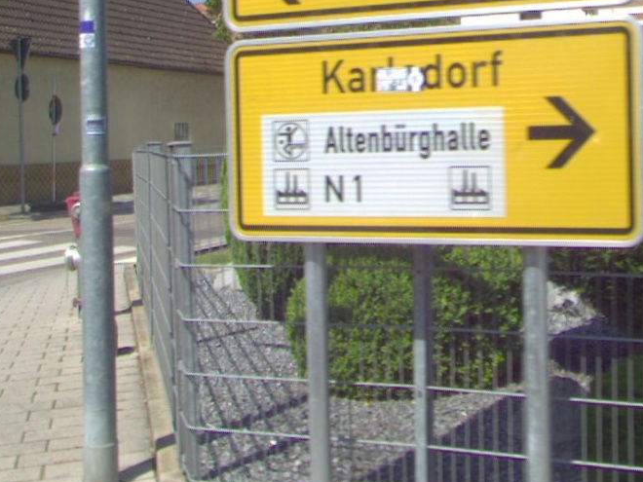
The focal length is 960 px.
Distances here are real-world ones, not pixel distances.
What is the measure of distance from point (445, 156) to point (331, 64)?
0.48 m

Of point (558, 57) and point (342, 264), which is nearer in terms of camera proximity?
point (558, 57)

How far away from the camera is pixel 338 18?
9.90ft

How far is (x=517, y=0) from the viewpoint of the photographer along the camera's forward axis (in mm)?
2727

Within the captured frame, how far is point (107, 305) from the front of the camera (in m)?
8.47

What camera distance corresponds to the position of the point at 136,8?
104 feet

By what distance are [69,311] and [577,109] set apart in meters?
6.58

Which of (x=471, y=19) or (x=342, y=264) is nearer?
(x=471, y=19)

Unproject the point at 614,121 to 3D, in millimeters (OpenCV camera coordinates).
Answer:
(828, -323, 2620)

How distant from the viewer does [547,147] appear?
271 centimetres

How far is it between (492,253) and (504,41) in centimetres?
79

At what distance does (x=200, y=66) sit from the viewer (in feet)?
106

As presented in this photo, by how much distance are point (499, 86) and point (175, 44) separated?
100ft

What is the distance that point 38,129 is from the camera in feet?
85.4

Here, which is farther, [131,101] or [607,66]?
[131,101]

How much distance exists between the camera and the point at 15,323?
7.96 meters

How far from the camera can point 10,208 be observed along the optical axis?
22.8m

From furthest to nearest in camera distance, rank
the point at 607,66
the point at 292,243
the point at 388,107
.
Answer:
1. the point at 292,243
2. the point at 388,107
3. the point at 607,66

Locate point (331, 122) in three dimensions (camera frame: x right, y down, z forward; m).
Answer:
(0.04, -0.37, 3.04)

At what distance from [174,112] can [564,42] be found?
2951 centimetres

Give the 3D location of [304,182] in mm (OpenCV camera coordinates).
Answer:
(-49, -185, 3130)

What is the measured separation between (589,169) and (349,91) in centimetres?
80

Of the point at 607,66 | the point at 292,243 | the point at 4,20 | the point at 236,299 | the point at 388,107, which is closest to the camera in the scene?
the point at 607,66
